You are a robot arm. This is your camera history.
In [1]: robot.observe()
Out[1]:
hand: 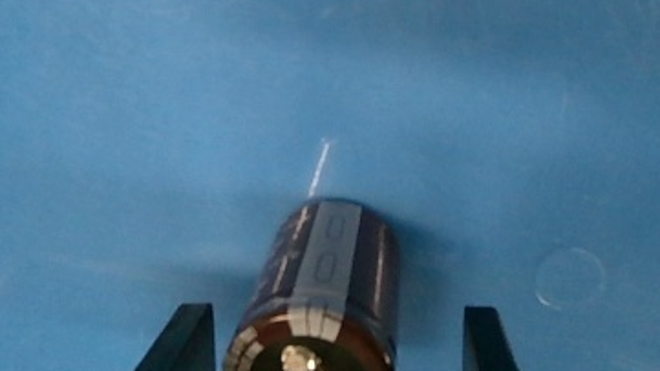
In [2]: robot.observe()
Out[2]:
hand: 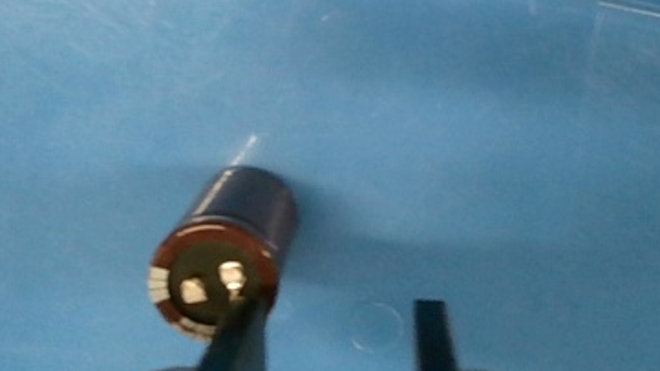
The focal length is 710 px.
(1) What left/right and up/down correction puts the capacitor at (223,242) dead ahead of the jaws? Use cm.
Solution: left 2.5 and up 3.0
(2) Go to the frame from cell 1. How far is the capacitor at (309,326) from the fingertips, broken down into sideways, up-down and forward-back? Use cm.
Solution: left 0.1, up 2.8 and back 4.4
